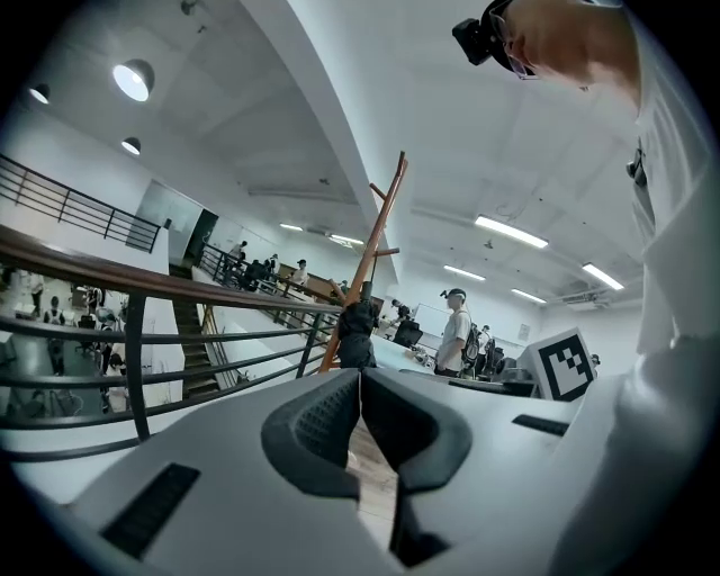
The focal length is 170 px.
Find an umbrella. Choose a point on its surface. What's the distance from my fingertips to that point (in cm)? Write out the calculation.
Where the fingertips would meet: at (370, 362), depth ≈ 11.0 cm
Umbrella: at (357, 336), depth ≈ 48.9 cm
Ahead = object depth - fingertip depth = 48.9 - 11.0 = 37.9 cm
Right of the fingertips ≈ -1.4 cm
Down from the fingertips ≈ 10.3 cm
Distance = √(ahead² + right² + down²) = √(37.9² + (-1.4)² + 10.3²) = 39.3 cm
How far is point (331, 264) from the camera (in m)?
6.36
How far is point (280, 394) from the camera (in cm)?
7.0
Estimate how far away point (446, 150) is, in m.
2.03
